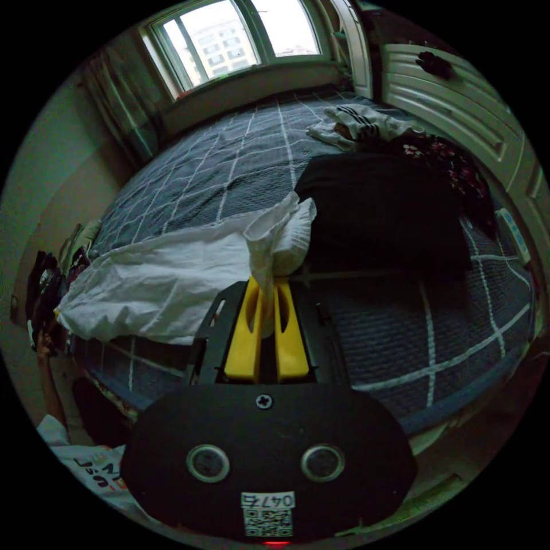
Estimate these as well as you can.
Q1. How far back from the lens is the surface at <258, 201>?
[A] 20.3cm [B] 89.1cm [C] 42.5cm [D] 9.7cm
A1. C

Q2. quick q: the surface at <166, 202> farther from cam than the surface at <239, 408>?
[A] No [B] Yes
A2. B

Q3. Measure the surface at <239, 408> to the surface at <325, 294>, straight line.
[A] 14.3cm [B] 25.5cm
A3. B

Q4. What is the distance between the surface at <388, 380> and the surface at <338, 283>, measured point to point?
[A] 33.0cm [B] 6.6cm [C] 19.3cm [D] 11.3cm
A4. C

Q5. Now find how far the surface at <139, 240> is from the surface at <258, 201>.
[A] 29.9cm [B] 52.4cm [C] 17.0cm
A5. B

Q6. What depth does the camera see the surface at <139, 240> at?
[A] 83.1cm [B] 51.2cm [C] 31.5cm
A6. B

